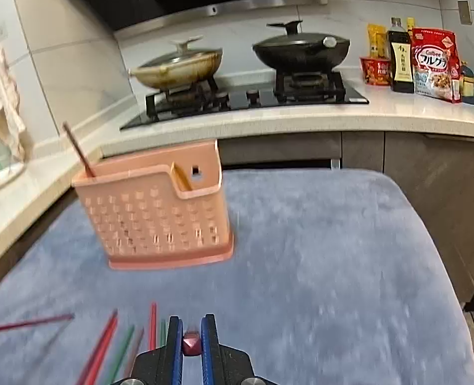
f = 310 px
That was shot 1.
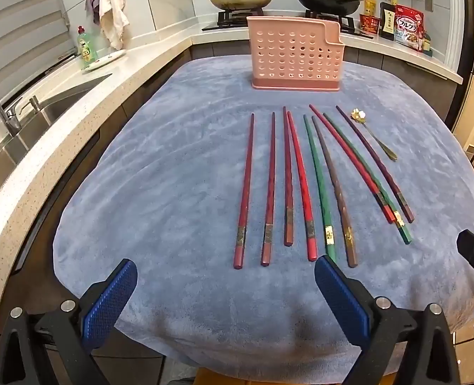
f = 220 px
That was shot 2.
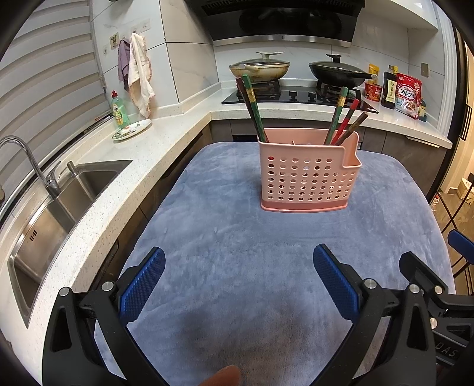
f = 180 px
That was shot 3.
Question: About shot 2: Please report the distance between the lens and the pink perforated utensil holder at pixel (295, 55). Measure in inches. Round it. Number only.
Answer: 13

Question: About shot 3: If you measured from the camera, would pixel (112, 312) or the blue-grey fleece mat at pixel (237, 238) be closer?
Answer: pixel (112, 312)

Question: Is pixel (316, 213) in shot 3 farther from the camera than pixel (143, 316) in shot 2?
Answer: Yes.

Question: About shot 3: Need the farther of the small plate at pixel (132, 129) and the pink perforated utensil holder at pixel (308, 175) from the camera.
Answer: small plate

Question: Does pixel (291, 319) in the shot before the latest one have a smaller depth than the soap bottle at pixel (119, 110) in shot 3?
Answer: Yes.

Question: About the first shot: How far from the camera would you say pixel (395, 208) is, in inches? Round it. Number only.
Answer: 18

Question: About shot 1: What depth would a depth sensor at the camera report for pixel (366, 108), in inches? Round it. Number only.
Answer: 30

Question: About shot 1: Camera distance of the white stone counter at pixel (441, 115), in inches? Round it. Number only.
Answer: 27

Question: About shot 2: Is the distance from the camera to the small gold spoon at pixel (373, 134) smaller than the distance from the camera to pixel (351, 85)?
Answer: Yes.

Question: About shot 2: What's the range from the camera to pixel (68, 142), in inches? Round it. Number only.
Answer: 10

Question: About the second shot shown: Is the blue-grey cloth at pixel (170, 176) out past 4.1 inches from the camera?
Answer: Yes.

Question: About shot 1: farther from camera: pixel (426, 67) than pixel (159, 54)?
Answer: No.

